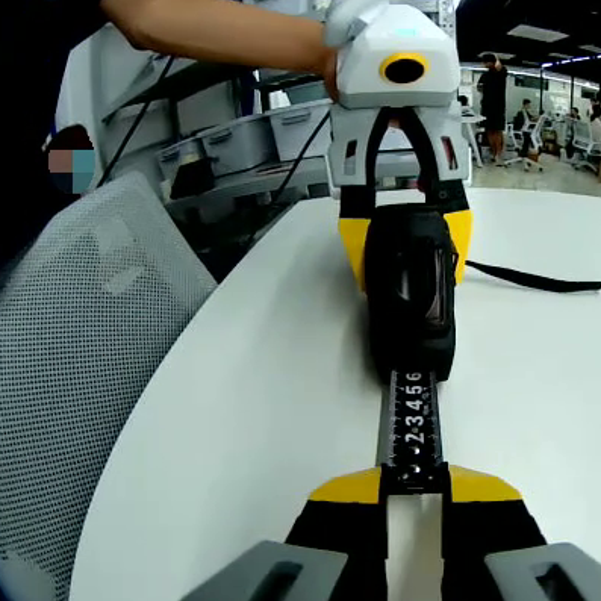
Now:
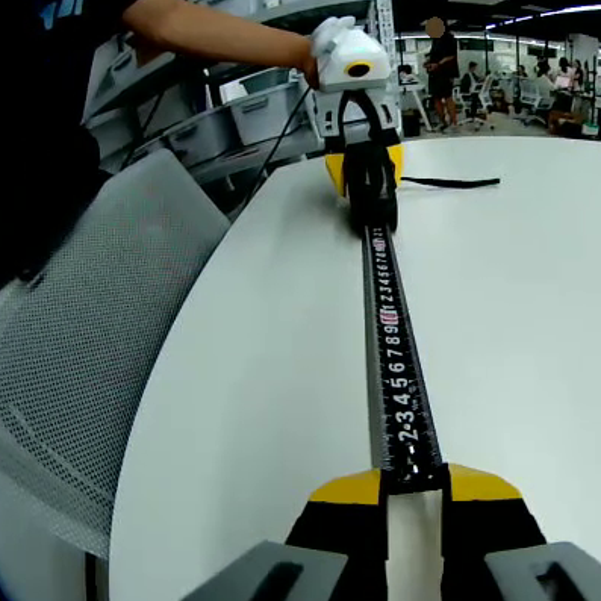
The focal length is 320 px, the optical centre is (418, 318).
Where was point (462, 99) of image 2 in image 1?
[514, 137]
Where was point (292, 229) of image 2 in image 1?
[287, 326]
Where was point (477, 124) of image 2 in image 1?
[526, 165]
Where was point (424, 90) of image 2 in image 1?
[478, 123]
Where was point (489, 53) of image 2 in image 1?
[544, 92]
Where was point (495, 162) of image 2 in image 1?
[583, 239]
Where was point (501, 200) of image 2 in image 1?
out of view
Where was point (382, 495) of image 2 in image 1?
on the gripper
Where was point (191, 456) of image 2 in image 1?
out of view
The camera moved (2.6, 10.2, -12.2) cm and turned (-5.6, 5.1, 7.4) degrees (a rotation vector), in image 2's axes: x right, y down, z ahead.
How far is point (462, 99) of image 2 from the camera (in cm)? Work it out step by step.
Match in image 1: (514, 137)
Lens distortion: too large to triangulate
Estimated depth ≈ 388.0 cm
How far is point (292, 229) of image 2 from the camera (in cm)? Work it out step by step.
Match in image 1: (287, 326)
Lens distortion: too large to triangulate
Estimated depth ≈ 33.9 cm
